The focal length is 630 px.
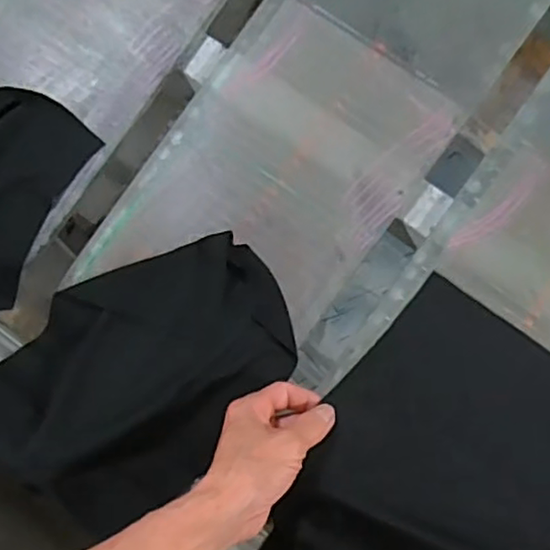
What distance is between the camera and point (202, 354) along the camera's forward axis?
48.9 cm

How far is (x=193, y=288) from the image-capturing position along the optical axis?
50.0 centimetres

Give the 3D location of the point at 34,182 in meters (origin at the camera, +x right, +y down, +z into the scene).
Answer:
(-0.203, -0.072, 0.530)

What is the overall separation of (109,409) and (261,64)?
306 millimetres

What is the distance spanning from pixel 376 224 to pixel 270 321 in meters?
0.115

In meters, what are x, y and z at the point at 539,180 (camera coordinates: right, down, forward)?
(0.201, -0.065, 0.539)

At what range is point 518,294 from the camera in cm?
51.5

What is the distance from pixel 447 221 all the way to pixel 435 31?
152 mm

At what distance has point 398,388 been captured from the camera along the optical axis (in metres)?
0.488

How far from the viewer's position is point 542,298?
1.687 feet

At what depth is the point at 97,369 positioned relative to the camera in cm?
48.0

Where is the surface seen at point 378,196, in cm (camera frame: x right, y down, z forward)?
(7.8, -5.5, 53.2)

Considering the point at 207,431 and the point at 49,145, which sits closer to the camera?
the point at 207,431

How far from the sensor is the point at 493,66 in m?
0.558

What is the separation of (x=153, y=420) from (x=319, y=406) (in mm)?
129

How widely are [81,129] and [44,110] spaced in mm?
35

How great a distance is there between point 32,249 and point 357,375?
282mm

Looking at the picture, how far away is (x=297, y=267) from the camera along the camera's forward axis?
516 mm

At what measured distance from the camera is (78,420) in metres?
0.459
